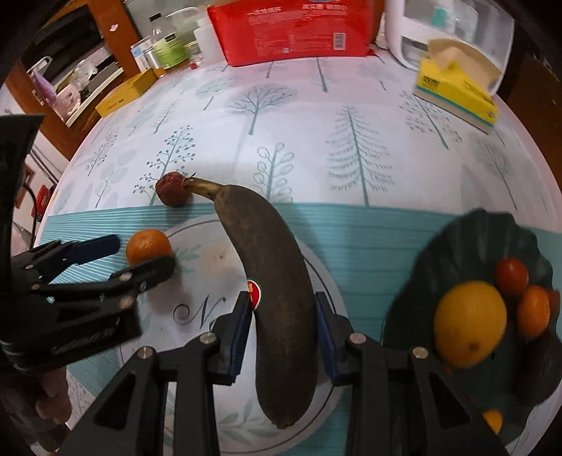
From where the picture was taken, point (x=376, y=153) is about 178 millimetres away.
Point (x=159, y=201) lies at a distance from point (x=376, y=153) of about 220 millimetres.
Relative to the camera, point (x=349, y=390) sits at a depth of 111 millimetres.
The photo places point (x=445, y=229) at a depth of 113 millimetres.
